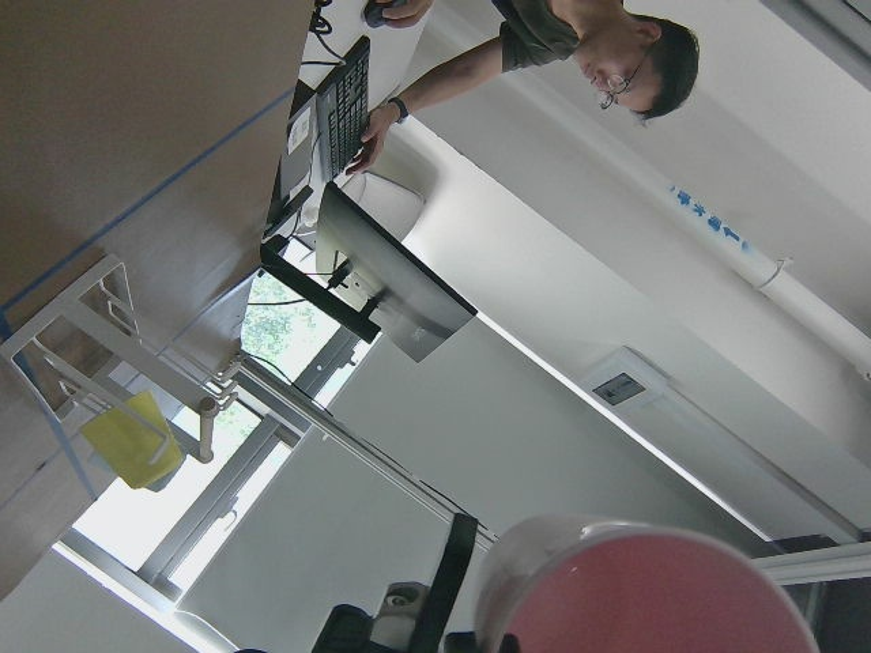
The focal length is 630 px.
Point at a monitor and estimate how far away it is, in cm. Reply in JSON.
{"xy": [373, 271], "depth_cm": 112.7}
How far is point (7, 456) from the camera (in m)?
0.707
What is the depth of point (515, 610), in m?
0.183
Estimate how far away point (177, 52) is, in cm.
49.2
